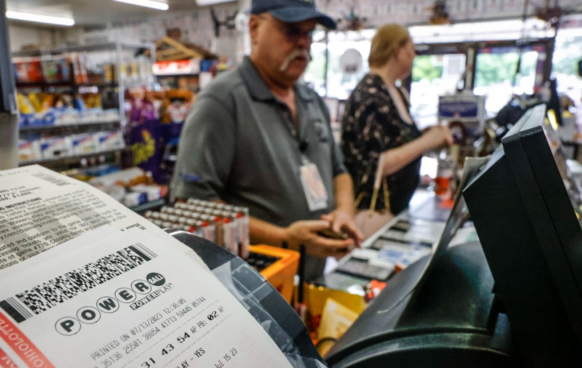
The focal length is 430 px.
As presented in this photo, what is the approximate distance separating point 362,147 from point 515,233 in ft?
6.52

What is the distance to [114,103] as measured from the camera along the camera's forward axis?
201 inches

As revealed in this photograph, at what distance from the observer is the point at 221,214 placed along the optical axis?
1058mm

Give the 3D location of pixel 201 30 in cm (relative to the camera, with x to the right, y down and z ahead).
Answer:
(-186, -319, 893)

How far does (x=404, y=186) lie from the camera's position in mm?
2643

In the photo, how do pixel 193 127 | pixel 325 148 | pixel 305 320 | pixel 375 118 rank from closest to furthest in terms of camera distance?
pixel 305 320
pixel 193 127
pixel 325 148
pixel 375 118

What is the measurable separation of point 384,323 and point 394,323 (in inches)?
0.9

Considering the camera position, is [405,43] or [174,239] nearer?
[174,239]

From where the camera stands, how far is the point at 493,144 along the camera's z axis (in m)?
2.25

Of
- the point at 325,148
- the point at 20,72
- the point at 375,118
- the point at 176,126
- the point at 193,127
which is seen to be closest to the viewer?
the point at 193,127

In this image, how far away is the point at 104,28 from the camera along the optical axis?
1059 centimetres

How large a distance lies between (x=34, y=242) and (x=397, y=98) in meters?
2.42

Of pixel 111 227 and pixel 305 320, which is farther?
pixel 305 320

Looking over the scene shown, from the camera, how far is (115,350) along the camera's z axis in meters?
0.30

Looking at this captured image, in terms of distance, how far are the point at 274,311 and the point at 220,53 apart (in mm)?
8275

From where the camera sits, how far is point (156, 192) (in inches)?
175

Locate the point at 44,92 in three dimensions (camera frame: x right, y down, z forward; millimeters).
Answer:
(-2974, -1098, 5172)

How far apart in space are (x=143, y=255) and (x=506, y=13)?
21.7 feet

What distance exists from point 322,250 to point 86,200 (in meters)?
1.07

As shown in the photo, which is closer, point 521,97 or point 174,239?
point 174,239

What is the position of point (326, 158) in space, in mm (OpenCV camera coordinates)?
(156, -112, 1902)

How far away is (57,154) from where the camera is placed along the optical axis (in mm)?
4105

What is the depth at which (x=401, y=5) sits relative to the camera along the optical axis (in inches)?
254
